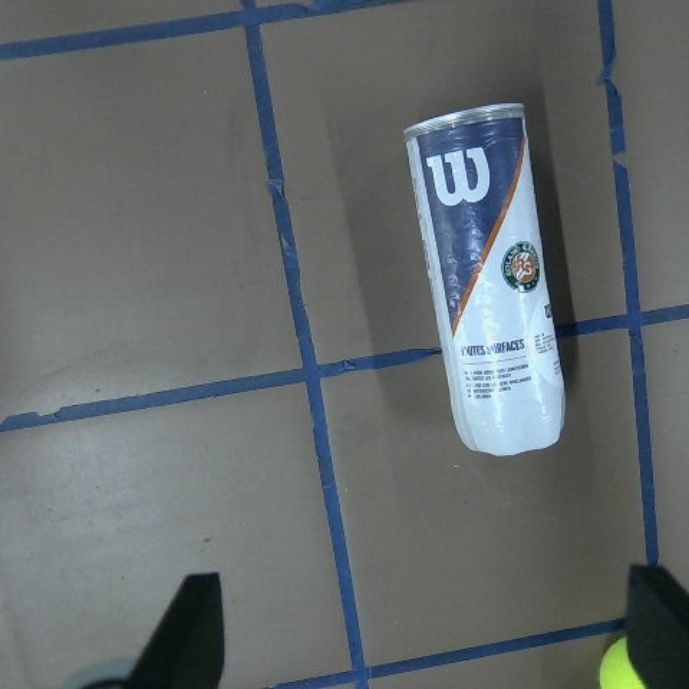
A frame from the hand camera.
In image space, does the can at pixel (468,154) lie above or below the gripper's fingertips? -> above
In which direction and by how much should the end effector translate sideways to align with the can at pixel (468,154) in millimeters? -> 44 right
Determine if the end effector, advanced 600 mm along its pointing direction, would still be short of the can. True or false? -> false
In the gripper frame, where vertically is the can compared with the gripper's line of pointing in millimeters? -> 148 up
